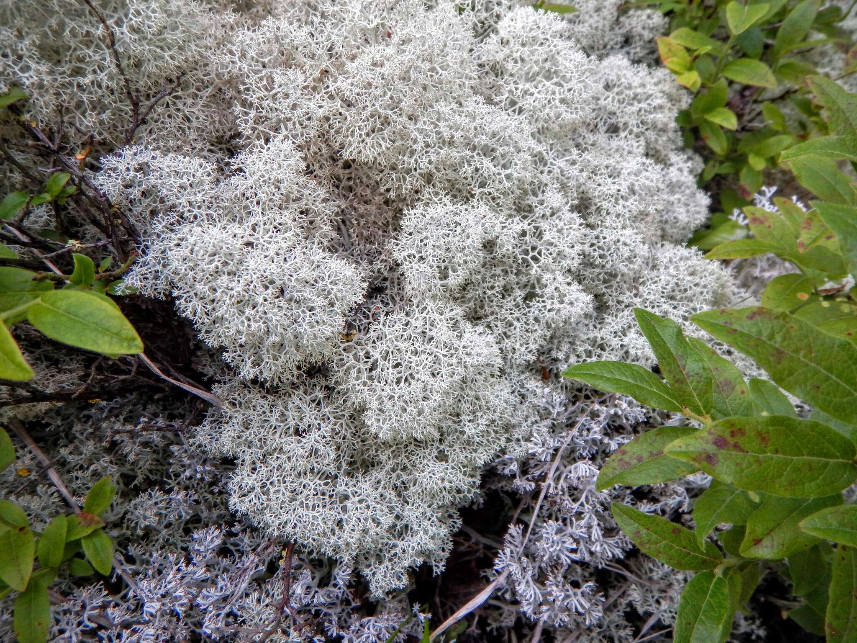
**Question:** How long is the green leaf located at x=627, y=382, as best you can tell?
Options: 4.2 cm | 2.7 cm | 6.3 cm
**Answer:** 2.7 cm

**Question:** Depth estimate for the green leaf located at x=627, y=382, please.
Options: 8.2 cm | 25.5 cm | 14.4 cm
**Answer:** 14.4 cm

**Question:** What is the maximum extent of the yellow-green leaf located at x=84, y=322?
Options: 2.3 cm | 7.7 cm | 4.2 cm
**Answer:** 2.3 cm

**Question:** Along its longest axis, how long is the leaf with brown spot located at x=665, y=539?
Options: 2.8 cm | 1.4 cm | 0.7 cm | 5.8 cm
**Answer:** 2.8 cm

